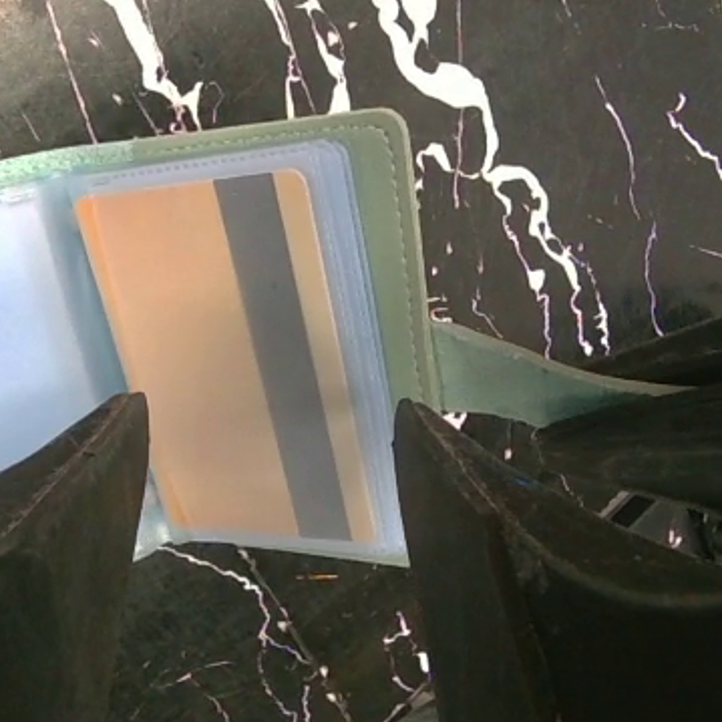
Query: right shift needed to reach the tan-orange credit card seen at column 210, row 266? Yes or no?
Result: No.
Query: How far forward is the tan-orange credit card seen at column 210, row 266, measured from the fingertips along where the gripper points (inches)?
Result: Roughly 1.2in.
